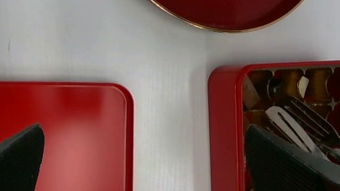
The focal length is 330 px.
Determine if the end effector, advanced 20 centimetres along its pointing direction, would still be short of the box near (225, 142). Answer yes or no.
No
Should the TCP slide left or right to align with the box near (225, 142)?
Right
